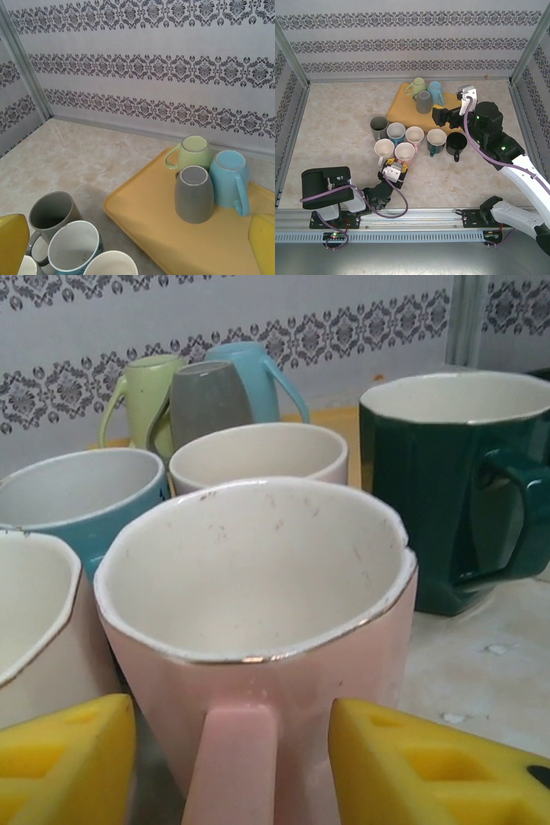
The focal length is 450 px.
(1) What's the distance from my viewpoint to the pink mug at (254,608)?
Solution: Somewhere near 166 millimetres.
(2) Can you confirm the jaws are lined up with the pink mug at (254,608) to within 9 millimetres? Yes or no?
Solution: no
